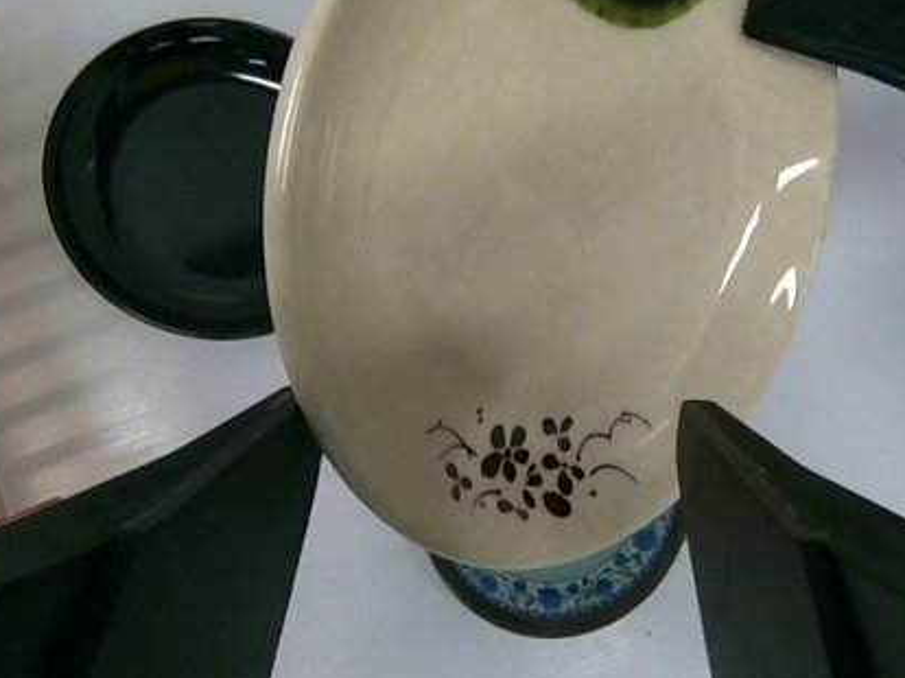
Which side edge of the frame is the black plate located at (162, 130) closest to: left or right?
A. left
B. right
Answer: A
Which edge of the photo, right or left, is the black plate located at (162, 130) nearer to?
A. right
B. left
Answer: B
